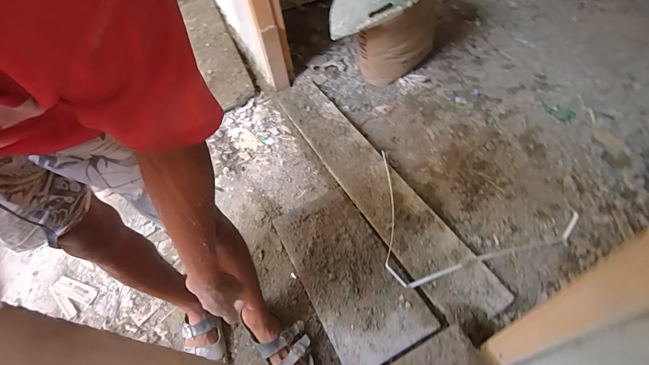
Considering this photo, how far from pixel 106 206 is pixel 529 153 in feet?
4.290

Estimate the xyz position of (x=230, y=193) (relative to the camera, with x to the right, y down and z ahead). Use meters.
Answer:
(-0.347, 0.042, 1.208)

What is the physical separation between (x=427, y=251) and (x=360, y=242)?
0.644 ft

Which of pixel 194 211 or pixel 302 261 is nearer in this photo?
pixel 194 211

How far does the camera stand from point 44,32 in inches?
5.08

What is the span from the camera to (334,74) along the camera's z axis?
1.548 metres

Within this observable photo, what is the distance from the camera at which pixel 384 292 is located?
903mm

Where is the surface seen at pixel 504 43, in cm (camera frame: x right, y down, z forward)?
(88.7, -68.3, 162.3)

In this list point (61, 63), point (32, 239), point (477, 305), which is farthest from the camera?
point (477, 305)

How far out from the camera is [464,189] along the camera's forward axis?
1126 millimetres

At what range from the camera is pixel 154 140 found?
27.4 centimetres

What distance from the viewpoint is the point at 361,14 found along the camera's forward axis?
1184 mm

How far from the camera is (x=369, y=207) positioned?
1.071 meters

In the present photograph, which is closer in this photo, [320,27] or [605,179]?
[605,179]

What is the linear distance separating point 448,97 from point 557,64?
565 mm

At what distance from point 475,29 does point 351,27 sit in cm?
87.1

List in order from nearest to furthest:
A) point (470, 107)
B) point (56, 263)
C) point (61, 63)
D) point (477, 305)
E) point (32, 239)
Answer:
point (61, 63) → point (32, 239) → point (477, 305) → point (56, 263) → point (470, 107)

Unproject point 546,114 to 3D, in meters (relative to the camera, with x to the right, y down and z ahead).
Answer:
(0.893, -0.273, 1.329)

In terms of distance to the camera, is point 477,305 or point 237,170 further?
point 237,170

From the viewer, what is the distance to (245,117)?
4.716ft

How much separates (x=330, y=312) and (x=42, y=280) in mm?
949

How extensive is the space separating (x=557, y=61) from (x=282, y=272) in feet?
5.130

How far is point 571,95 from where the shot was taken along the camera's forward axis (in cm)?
138.7
